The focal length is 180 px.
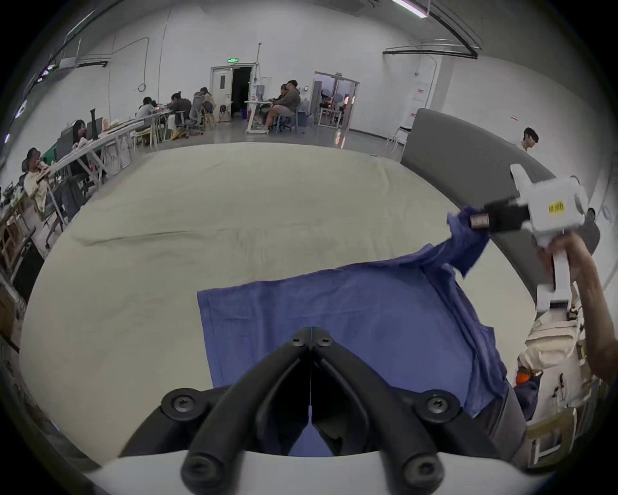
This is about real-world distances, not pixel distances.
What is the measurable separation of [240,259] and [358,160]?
1006 mm

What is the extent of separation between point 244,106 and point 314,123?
2661mm

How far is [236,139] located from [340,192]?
3483 millimetres

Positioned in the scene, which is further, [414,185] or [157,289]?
[414,185]

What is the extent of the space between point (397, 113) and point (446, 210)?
819.7 cm

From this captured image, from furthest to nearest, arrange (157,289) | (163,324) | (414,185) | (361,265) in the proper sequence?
(414,185) > (361,265) > (157,289) > (163,324)

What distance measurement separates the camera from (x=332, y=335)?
0.882 ft

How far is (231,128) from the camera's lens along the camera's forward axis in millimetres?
3937

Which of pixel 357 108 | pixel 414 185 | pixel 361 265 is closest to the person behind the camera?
pixel 361 265

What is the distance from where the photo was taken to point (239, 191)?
0.541 metres

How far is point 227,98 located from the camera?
439.4 cm

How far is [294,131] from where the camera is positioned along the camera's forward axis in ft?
13.792

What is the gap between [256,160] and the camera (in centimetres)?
77.5

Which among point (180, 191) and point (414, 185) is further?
point (414, 185)

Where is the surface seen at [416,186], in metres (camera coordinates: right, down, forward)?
(0.617, -0.356, 0.903)

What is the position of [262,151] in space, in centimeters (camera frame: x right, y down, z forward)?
(-25.6, -52.8, 89.9)

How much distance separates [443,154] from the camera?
88.4cm

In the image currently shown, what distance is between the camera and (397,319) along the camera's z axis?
0.989 feet

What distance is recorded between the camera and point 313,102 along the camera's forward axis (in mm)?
5257

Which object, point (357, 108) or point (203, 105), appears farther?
point (357, 108)

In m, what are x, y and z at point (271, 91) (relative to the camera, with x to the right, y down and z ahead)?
(-1.254, -5.162, 4.540)

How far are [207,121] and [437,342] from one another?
584.4 cm

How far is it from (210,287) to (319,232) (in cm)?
27.6
